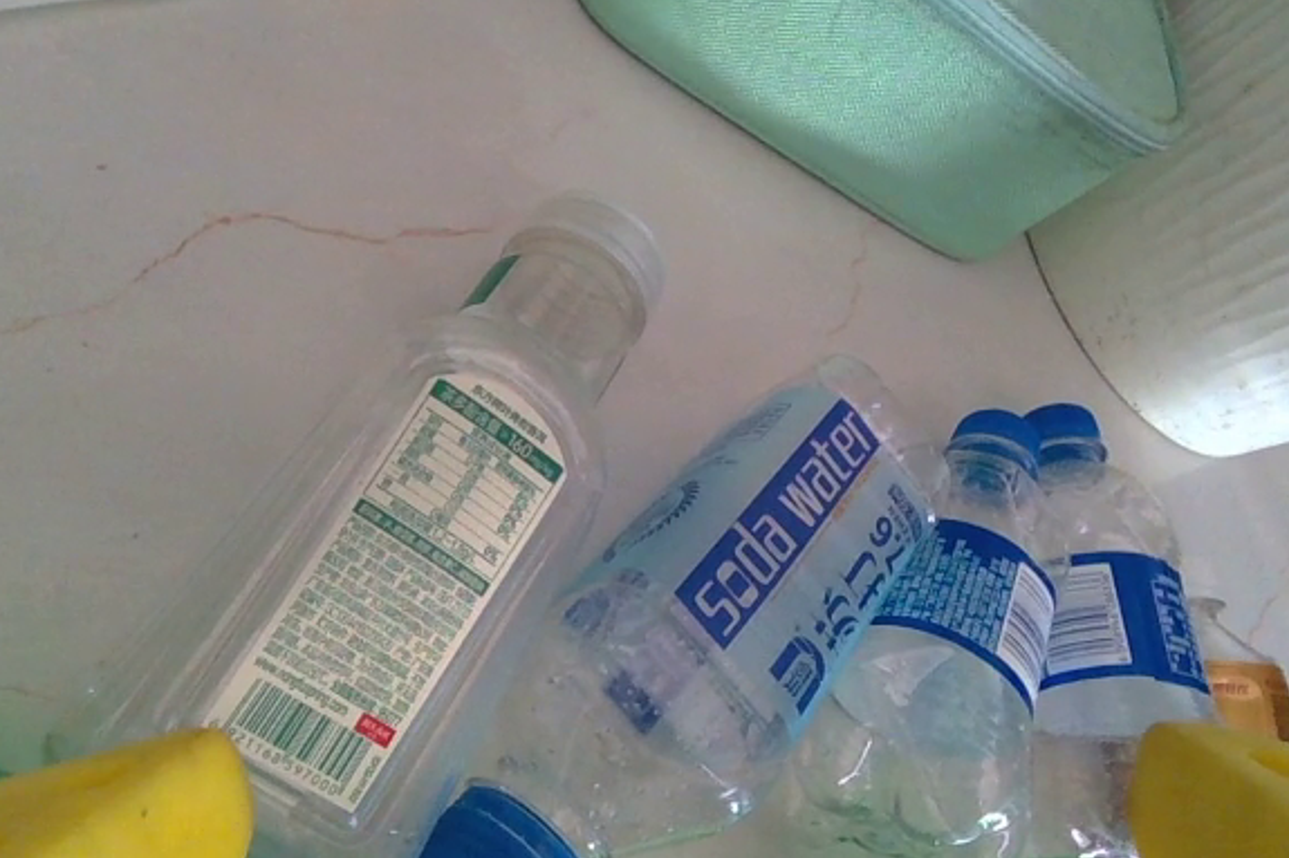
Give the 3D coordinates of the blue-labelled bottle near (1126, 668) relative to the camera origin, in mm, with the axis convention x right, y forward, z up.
(132, 255, -65)

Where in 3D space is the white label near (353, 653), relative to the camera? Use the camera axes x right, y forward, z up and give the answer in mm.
(-50, 137, -33)

